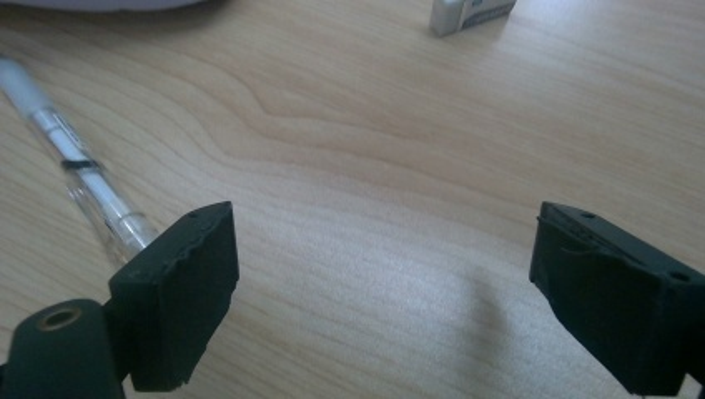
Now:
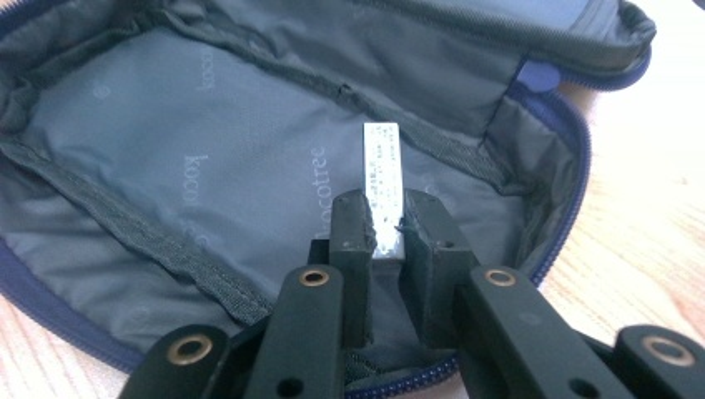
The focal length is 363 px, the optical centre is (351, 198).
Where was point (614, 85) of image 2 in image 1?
out of view
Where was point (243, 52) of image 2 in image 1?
out of view
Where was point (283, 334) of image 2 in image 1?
on the gripper
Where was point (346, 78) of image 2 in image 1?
out of view
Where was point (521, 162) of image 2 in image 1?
out of view
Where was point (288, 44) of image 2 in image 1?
out of view
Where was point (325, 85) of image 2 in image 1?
out of view
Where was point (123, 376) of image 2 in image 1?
out of view
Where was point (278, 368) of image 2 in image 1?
on the gripper
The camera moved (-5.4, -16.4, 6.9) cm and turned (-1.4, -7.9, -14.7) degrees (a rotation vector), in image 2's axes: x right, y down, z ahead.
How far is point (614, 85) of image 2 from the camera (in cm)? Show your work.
Same point in image 1: out of view, so can't triangulate
Estimated depth ~ 12.4 cm
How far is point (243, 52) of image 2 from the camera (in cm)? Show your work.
Same point in image 1: out of view, so can't triangulate
Estimated depth ~ 16.9 cm
